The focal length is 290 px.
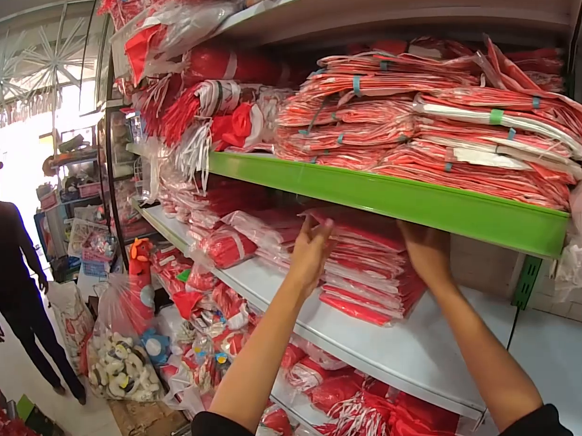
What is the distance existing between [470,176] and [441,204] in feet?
0.23

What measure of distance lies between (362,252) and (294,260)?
15.1 centimetres

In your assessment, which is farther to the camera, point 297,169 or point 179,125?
point 179,125

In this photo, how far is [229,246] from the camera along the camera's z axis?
2.412 feet

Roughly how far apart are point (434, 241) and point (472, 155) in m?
0.15

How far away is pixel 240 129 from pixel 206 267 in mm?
341

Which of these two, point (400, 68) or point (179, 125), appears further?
point (179, 125)

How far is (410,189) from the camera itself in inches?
11.39

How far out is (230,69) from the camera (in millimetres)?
589

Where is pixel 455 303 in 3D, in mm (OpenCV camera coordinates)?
(203, 111, 313)

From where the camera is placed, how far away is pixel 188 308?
1157 mm

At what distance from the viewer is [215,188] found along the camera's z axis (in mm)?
853

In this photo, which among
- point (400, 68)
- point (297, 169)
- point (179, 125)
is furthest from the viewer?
point (179, 125)

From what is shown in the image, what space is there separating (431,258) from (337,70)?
29.6 cm

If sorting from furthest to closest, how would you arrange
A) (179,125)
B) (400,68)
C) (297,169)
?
1. (179,125)
2. (297,169)
3. (400,68)

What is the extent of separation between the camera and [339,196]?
1.195 feet

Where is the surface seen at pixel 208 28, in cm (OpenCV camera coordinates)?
(-18.7, -36.2, 46.8)

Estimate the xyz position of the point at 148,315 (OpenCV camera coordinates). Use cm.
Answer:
(-85.3, 54.0, 147.0)

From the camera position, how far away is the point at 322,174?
0.38m

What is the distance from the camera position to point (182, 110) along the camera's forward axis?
0.57 metres

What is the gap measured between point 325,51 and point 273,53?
7.30 inches

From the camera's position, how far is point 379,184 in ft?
1.03
